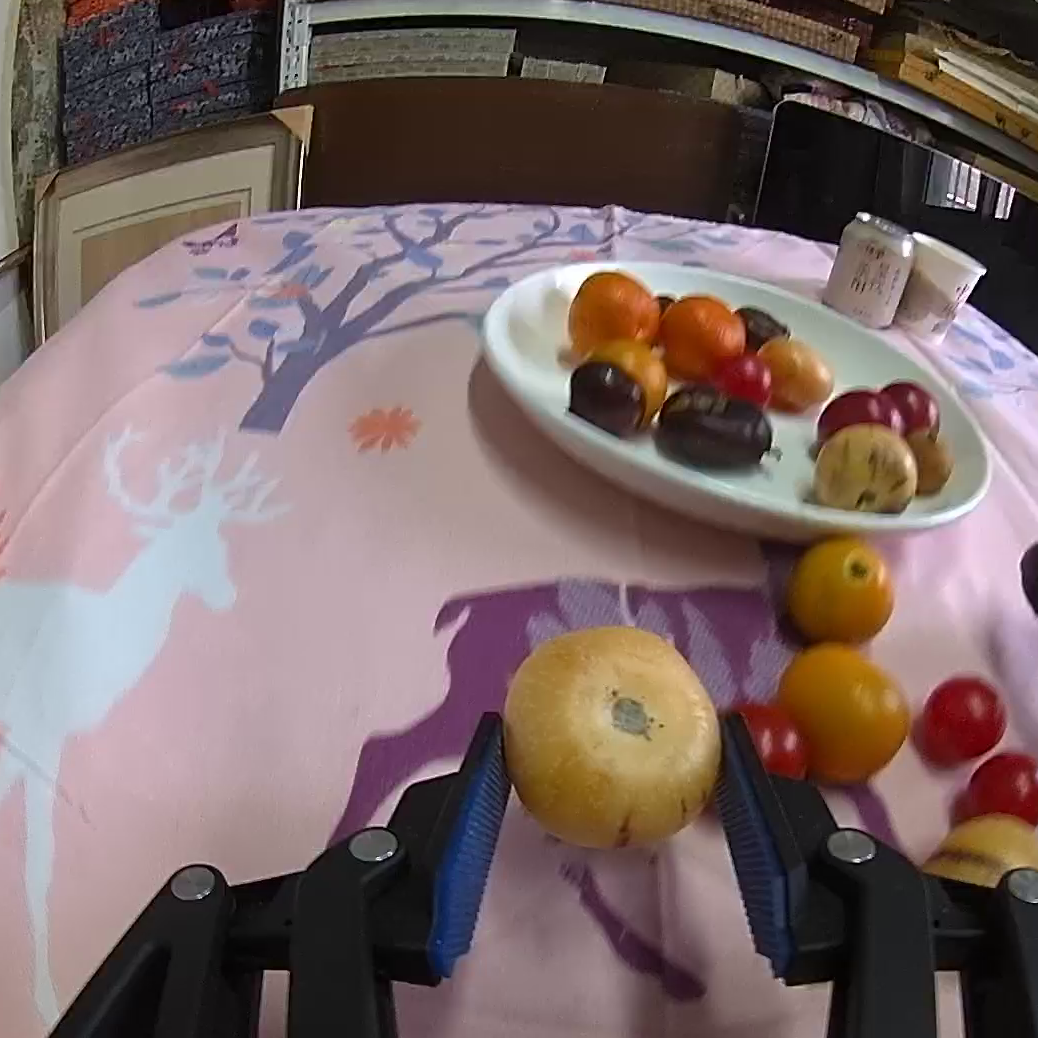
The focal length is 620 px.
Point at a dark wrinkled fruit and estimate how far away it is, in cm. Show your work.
Position in the image: (705, 427)
Edges: (661, 411), (767, 451)
Apparent size = sqrt((767 - 661)**2 + (451 - 411)**2) = 113 px
Real size ~ 4.5 cm
Distance = focal length * real size / apparent size = 620 * 4.5 / 113 = 24.7 cm
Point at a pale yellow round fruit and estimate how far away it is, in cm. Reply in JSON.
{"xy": [610, 725], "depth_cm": 10.1}
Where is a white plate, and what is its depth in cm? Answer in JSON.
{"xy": [527, 323], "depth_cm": 29.0}
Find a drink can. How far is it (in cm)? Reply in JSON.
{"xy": [871, 269], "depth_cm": 41.7}
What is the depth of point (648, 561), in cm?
21.5
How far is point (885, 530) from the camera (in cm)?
19.4
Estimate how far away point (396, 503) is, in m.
0.216
